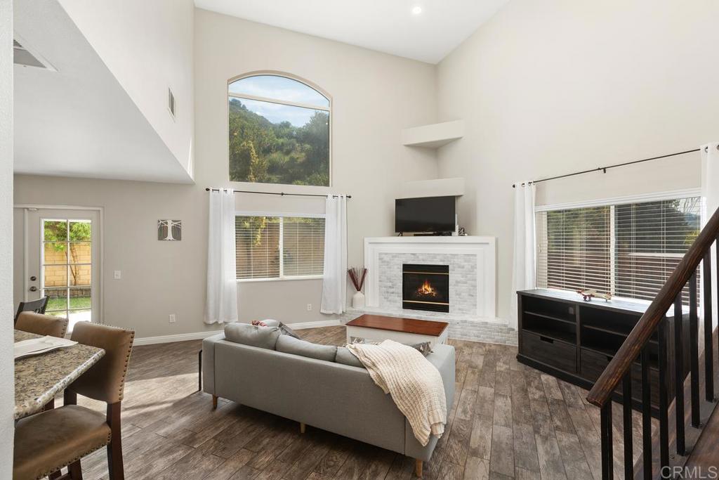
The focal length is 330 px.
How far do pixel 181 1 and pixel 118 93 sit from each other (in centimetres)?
270

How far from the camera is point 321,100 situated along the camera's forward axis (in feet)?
19.7

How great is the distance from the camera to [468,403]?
305cm

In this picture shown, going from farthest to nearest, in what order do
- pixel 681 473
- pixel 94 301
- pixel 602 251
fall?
pixel 94 301, pixel 602 251, pixel 681 473

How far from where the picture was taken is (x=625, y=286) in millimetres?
3551

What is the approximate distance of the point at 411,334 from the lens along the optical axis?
3873mm

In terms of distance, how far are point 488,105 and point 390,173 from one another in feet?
6.47

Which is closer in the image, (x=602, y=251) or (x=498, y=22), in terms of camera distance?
(x=602, y=251)

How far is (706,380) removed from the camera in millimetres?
1431

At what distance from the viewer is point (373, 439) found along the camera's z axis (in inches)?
87.3

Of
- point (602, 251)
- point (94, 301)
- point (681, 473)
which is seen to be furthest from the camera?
point (94, 301)

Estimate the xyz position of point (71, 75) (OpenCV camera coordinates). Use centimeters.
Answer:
(-139, -79, 159)

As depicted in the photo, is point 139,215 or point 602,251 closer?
point 602,251

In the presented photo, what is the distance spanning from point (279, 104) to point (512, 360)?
5361 millimetres

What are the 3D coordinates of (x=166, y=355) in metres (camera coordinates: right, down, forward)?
(-2.54, 1.51, 4.32)

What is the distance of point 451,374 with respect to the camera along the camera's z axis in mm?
2646

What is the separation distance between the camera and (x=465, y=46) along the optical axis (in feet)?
19.0

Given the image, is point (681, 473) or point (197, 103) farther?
point (197, 103)

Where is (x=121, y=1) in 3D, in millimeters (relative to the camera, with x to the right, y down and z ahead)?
(-1226, -1228, 1694)

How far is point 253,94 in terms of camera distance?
5574mm

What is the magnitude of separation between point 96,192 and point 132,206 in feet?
1.49

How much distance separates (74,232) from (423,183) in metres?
5.33

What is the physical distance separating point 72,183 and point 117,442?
13.9 feet
